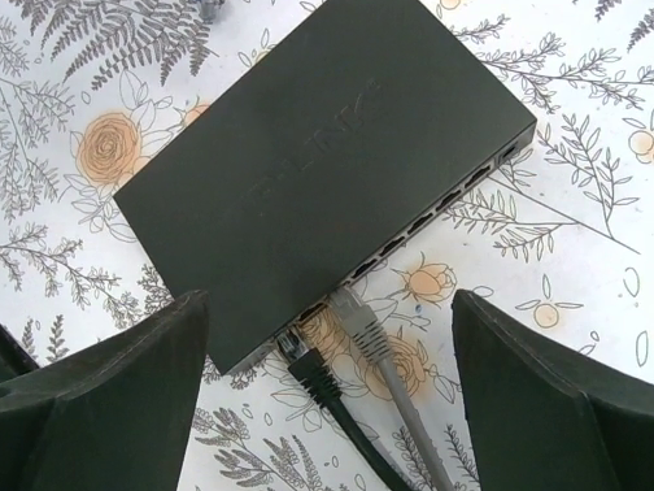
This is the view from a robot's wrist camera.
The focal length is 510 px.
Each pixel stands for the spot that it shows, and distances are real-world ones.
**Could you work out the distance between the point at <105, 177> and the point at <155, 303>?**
7.5 centimetres.

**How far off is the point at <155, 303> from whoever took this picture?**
25.1 centimetres.

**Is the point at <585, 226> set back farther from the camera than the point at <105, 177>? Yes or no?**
No.

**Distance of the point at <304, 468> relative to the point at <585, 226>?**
15.2 centimetres.

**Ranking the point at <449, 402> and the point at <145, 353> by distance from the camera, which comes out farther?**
The point at <449, 402>.

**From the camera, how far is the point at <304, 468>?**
21.8 centimetres.

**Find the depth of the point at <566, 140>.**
20.3 centimetres.

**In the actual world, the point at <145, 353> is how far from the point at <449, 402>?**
14.0 centimetres.

